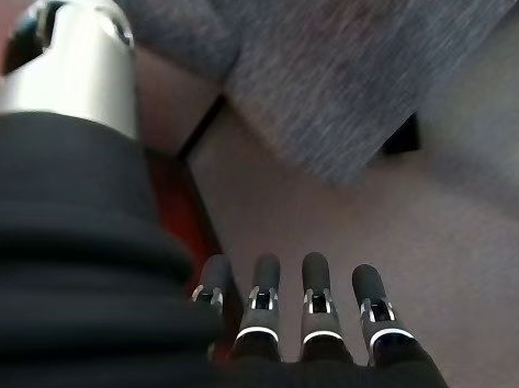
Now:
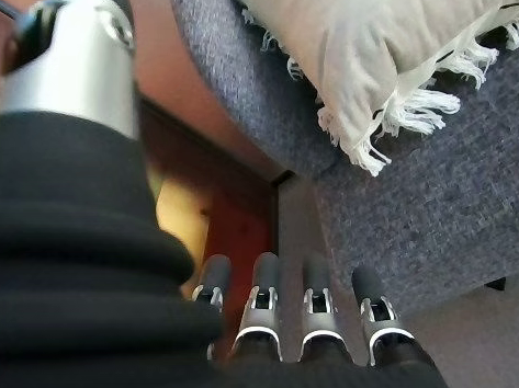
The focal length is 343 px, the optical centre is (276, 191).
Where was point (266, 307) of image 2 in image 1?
on the gripper
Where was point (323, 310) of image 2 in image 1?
on the gripper
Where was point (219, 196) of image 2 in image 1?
hidden
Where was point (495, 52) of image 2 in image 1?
out of view
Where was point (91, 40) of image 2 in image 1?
on the gripper
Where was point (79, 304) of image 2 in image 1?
on the gripper
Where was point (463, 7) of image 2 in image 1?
out of view
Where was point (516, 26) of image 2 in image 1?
out of view
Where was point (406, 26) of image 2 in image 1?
out of view
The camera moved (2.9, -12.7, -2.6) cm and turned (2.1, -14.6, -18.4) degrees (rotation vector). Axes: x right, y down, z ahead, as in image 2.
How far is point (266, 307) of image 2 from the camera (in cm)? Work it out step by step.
In image 1: it moves with the camera, so can't triangulate
Estimated depth ≈ 14.2 cm
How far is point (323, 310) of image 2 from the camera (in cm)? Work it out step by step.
In image 1: it moves with the camera, so can't triangulate
Estimated depth ≈ 14.5 cm
